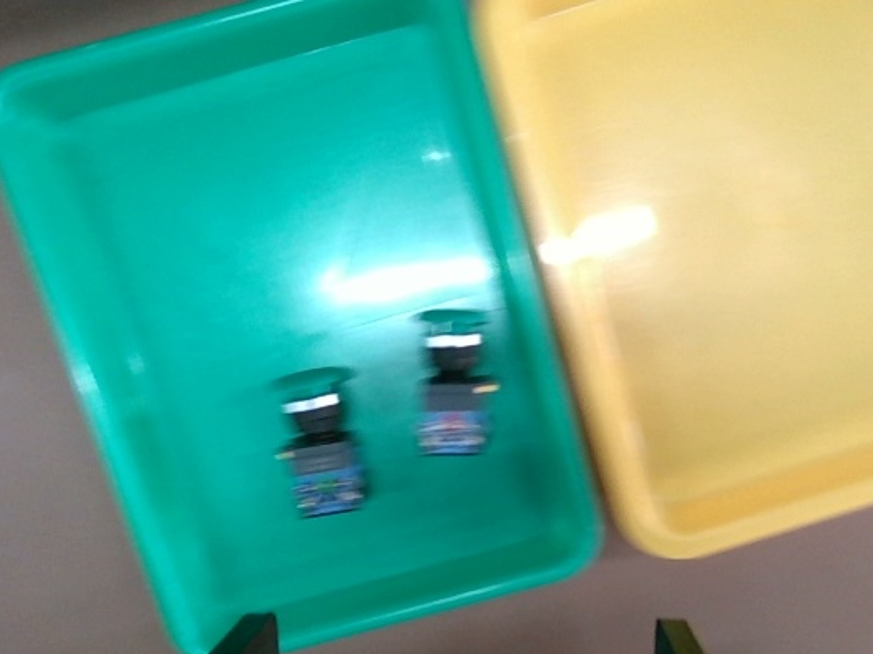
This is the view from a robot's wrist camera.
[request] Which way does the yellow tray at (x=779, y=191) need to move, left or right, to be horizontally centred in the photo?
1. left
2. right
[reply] 1
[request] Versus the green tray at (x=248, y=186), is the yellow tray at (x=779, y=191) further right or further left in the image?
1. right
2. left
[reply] 1
